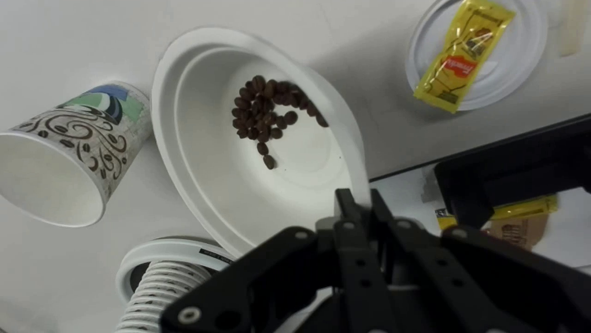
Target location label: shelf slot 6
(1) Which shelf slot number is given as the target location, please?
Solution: The target location is shelf slot 6.
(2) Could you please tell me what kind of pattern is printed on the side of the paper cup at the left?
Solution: Dark swirls with coffee-bean shapes
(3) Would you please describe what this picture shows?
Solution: A black gripper is at a white bowl holding some brown beans, with a patterned paper cup, a yellow packet on a white lid and other items around it on a light surface.
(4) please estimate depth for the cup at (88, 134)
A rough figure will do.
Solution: Its depth is about 9 inches.
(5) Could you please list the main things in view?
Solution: Bowl, brown beans, paper cup, white lids, yellow packets, black gripper
